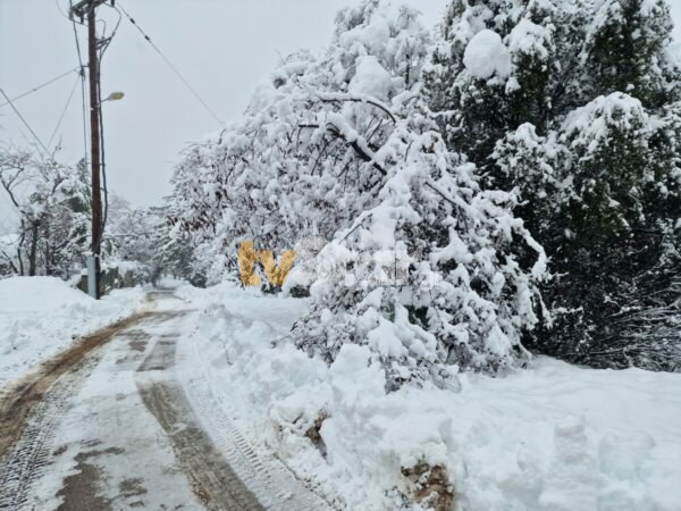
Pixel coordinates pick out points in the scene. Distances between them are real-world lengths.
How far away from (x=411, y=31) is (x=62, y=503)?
9.02 meters

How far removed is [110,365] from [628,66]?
388 inches

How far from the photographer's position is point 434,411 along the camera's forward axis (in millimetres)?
3590

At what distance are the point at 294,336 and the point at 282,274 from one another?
342 inches

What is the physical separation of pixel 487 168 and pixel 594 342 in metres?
3.44

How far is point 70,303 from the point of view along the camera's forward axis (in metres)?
12.8

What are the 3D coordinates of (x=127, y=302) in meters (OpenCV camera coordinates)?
(-9.38, 2.08, 18.83)

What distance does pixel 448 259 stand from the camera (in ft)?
18.6

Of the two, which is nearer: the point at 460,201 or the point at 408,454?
the point at 408,454

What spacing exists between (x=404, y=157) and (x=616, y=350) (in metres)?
4.72

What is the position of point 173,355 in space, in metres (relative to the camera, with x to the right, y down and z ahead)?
(-3.32, 1.99, 8.46)

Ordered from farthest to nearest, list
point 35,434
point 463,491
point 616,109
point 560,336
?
point 560,336 → point 616,109 → point 35,434 → point 463,491

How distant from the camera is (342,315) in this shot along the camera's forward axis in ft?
19.3

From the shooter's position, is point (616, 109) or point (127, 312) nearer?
point (616, 109)

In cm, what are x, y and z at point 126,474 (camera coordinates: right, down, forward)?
(-193, 197, 386)

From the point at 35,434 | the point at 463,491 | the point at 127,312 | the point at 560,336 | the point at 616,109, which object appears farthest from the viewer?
the point at 127,312

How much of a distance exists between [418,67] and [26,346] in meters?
9.67

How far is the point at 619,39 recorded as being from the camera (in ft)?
21.2

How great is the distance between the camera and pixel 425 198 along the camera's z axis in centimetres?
584

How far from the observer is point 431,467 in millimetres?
3127

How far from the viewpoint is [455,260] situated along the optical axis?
5754mm

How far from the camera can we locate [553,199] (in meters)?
6.53

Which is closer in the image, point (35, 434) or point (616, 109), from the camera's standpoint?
point (35, 434)
